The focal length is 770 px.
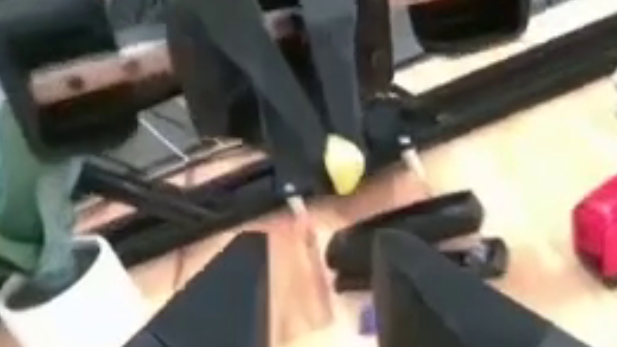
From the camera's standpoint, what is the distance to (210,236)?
0.69 metres

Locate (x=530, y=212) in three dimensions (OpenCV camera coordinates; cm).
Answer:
(15.3, 2.6, 54.7)

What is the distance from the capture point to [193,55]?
0.789 ft

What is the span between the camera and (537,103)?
66.9 centimetres

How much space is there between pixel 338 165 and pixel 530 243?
0.34 metres

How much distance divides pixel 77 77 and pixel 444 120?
46.8cm

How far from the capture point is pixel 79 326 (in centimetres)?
55.9

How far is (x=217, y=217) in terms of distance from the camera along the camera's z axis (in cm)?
68.4

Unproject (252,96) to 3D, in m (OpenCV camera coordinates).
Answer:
(-0.017, -0.023, 0.228)

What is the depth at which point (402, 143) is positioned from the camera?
2.168 ft

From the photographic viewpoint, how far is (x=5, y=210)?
1.665 feet

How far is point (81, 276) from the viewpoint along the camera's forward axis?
1.909 feet

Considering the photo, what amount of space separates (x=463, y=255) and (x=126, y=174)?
0.31 metres

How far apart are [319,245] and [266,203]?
9.0 centimetres

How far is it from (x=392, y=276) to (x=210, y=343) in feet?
0.10

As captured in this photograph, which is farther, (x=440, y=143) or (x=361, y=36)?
(x=440, y=143)

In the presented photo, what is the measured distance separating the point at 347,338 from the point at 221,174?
0.28 metres

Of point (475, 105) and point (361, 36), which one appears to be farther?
point (475, 105)

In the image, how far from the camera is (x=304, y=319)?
1.774 ft

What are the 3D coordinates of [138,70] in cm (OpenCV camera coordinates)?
(-5.8, -3.5, 25.7)
